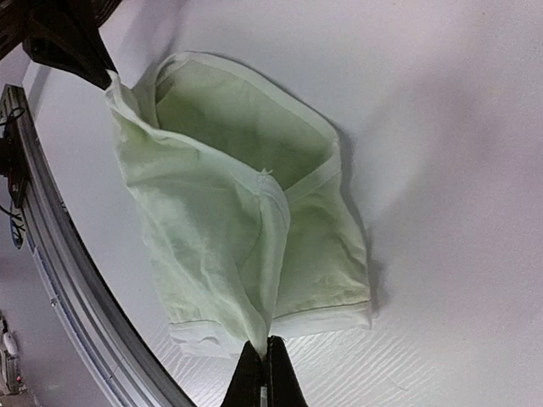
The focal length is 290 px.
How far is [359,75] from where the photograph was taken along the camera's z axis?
0.483 ft

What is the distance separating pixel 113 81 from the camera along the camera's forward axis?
0.171 m

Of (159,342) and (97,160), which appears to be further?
(97,160)

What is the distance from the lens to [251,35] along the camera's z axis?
0.178 metres

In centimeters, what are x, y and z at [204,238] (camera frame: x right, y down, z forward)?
(-2.7, 1.5, 12.6)

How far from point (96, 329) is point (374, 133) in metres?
0.302

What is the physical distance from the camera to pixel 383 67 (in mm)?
141

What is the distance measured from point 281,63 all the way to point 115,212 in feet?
0.617

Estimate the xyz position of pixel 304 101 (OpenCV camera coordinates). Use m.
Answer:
(0.022, -0.060, 0.162)

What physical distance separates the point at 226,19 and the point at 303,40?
0.230 ft

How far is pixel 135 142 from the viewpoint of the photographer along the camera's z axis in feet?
0.542

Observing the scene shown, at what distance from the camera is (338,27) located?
15.1 cm

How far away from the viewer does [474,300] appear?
119 millimetres

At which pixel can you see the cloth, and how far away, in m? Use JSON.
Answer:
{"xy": [246, 220], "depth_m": 0.136}

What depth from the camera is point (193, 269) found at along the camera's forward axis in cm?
12.8

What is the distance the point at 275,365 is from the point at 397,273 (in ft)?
0.305

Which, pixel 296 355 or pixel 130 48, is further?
pixel 130 48
